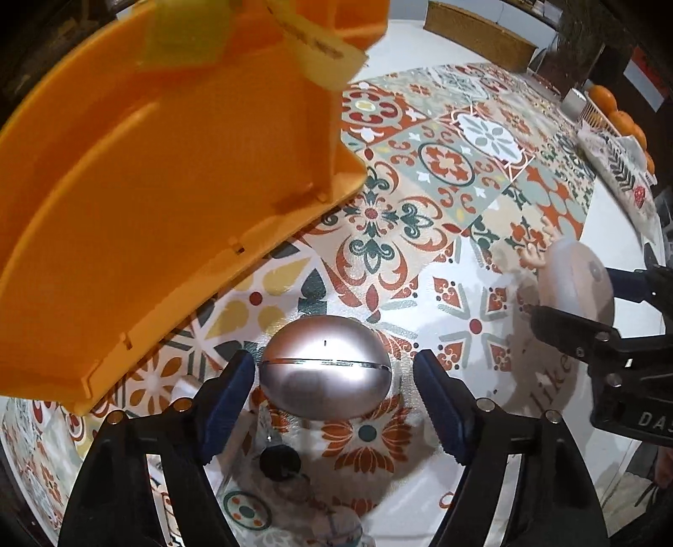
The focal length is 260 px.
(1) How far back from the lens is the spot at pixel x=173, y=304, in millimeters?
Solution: roughly 130 mm
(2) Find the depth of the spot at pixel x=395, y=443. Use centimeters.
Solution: roughly 12 cm
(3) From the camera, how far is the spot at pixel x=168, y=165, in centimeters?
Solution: roughly 7 cm
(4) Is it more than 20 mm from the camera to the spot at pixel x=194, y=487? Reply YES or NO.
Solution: YES
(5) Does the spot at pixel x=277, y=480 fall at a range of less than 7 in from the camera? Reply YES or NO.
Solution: YES
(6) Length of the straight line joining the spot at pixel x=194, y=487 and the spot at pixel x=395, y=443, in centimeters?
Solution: roughly 11 cm
